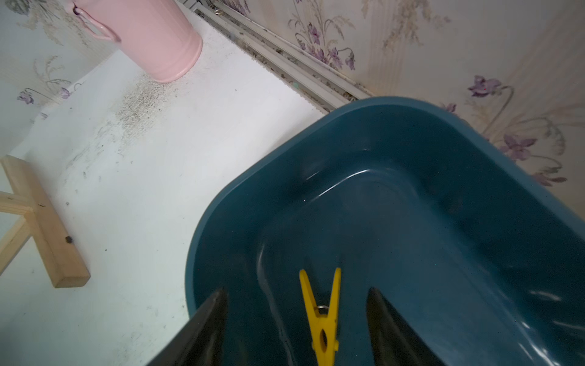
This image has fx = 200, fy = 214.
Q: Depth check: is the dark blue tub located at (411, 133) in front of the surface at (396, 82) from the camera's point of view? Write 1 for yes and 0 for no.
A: 1
